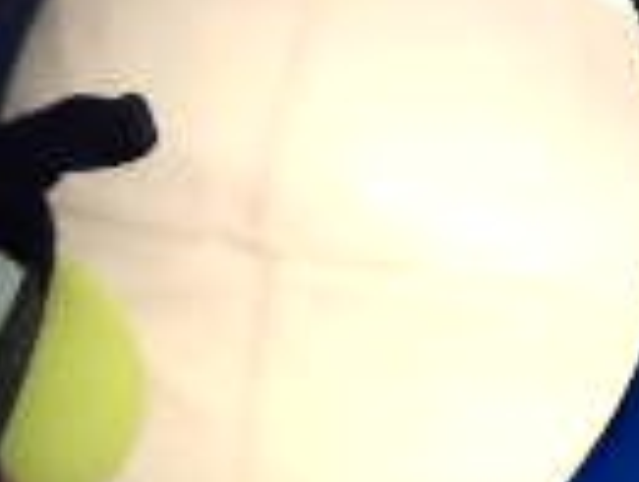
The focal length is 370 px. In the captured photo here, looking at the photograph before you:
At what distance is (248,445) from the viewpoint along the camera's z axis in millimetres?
240

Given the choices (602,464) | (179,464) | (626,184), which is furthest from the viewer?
(602,464)

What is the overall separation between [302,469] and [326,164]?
22.2 cm

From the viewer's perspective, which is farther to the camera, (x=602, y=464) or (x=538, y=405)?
(x=602, y=464)

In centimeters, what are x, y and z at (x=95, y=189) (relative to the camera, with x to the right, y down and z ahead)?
(-15.0, -3.6, 23.5)

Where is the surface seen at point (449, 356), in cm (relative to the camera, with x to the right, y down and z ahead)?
(10.1, 9.1, 27.1)

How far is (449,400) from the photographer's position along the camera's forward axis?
0.269 meters

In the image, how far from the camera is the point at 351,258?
262mm

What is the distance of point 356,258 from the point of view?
26.3cm

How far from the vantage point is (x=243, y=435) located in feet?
0.787

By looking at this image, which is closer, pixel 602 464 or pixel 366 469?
pixel 366 469

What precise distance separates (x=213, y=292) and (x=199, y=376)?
57 millimetres

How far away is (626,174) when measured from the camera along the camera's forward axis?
32.6 centimetres

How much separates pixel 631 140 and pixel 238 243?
0.437m

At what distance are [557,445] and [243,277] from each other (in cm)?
33.8

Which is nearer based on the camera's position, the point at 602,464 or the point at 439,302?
the point at 439,302

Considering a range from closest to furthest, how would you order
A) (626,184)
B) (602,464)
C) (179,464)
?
(179,464) < (626,184) < (602,464)

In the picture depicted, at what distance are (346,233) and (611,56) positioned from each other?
1.293ft

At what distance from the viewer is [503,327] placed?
283mm

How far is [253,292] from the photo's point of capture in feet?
0.823

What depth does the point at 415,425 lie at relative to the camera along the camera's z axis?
0.261m

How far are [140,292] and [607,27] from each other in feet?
1.827

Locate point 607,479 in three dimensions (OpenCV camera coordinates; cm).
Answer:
(49.8, 42.9, 44.7)
